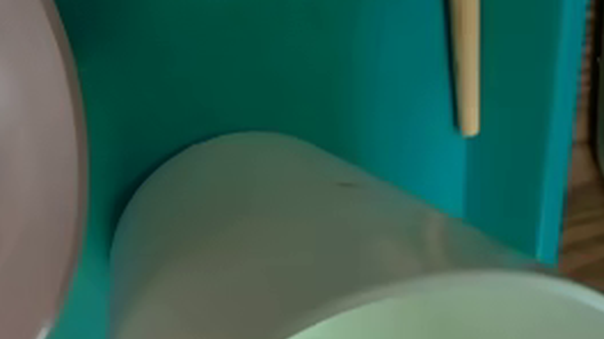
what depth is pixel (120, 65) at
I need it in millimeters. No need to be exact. About 145 mm.
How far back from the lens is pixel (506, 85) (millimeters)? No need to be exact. About 166 mm.
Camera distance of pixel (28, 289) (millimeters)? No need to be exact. About 113 mm.
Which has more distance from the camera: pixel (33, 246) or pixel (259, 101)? Pixel (259, 101).
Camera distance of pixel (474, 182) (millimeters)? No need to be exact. About 178 mm.
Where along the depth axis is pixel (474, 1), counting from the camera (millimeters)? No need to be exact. About 161 mm.
